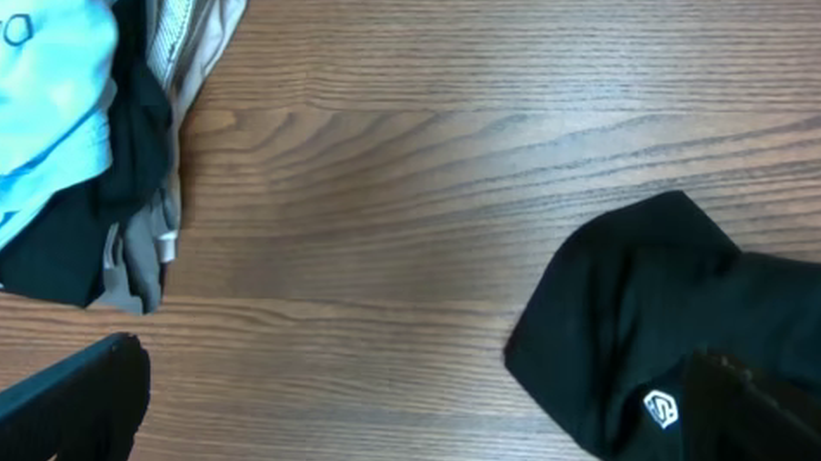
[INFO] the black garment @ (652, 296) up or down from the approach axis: down
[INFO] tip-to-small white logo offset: 127 millimeters to the right; 167 millimeters down; 138 millimeters forward
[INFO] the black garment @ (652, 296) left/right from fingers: 125 millimeters to the right
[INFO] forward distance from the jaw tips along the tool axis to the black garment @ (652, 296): 168 millimeters
